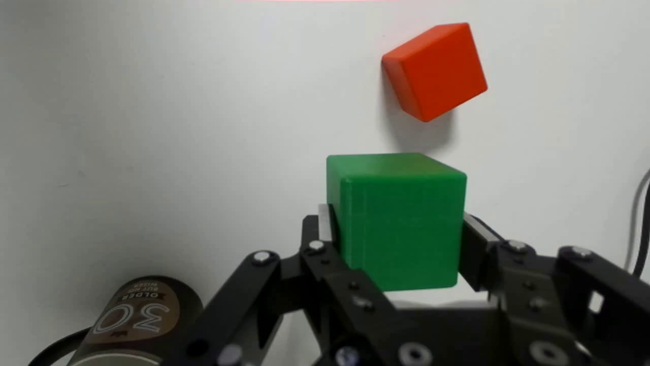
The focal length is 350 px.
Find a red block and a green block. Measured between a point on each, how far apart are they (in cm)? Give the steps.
Red block: pixel (442, 70), depth ≈ 23.6 cm
Green block: pixel (401, 228), depth ≈ 14.3 cm
Offset in the image plane ≈ 10.7 cm
Depth offset = 23.6 - 14.3 = 9.3 cm
Total distance = √(offset in the image plane² + depth offset²) = √(10.7² + 9.3²) = 14.2 cm
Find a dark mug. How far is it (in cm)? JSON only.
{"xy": [134, 320], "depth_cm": 27.3}
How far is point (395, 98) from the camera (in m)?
0.29
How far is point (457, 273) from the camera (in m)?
0.15
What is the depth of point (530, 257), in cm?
12.0
